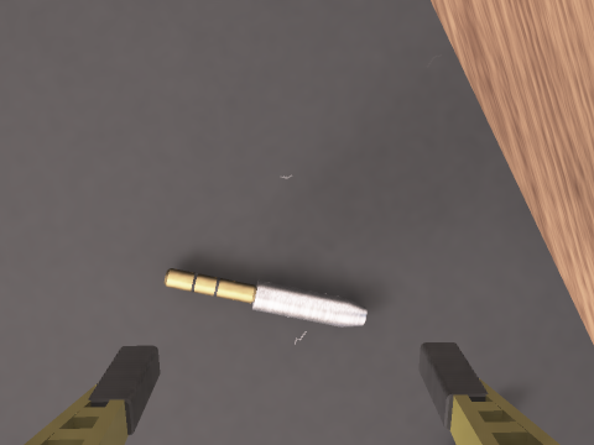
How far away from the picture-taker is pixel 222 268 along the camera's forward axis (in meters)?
0.172

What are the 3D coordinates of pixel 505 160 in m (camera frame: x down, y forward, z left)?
(-0.021, 0.169, -0.071)

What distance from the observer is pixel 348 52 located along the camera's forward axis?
15.7 cm

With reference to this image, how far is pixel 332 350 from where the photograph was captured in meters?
0.181

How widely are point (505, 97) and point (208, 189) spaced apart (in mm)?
103

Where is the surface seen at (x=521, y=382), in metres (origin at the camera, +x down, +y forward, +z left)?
(0.061, 0.190, -0.086)

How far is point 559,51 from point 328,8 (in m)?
0.077

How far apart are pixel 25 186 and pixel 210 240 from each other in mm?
61

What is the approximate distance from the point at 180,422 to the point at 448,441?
0.337ft

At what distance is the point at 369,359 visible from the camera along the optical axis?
0.183 m

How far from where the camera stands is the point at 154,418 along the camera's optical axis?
0.183 meters

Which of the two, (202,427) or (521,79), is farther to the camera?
(202,427)

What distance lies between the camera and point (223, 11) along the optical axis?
0.153 meters

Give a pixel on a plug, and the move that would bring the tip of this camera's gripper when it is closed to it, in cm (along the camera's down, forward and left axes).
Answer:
(274,298), offset (-1.2, 2.8, 0.6)

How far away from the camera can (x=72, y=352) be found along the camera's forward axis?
0.176m

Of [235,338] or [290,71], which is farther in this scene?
[235,338]

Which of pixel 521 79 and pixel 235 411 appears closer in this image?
pixel 521 79

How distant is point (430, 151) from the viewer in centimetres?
16.6
